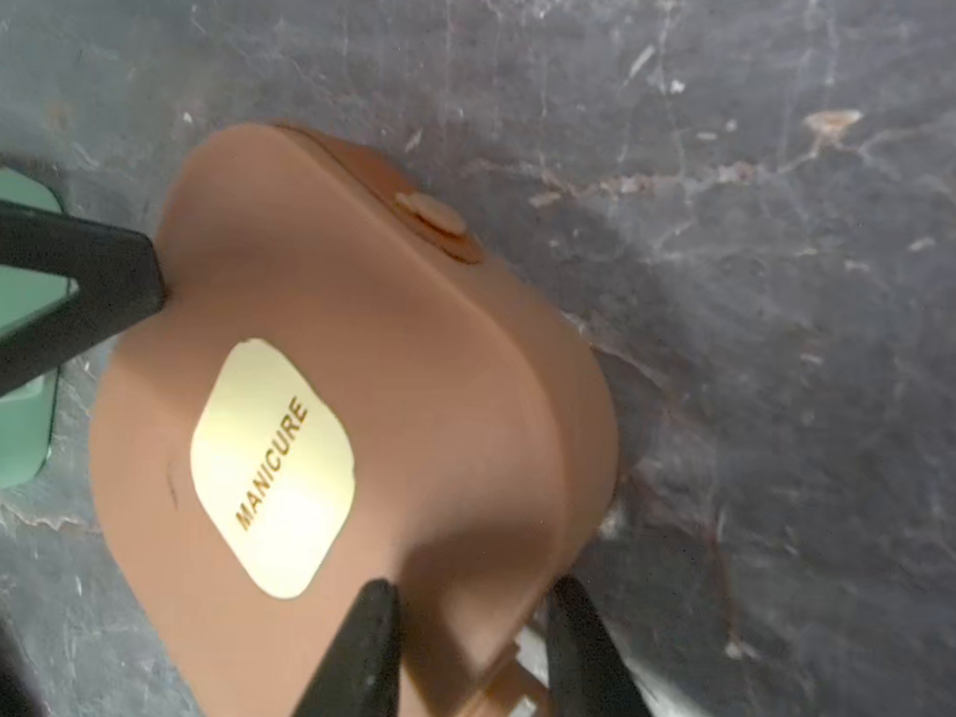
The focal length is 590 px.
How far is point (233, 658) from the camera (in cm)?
12.5
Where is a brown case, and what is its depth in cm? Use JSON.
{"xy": [341, 301], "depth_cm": 10.7}
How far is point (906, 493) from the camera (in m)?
0.087
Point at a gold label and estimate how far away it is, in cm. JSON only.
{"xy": [271, 444], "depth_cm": 11.8}
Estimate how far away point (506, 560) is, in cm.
9.1
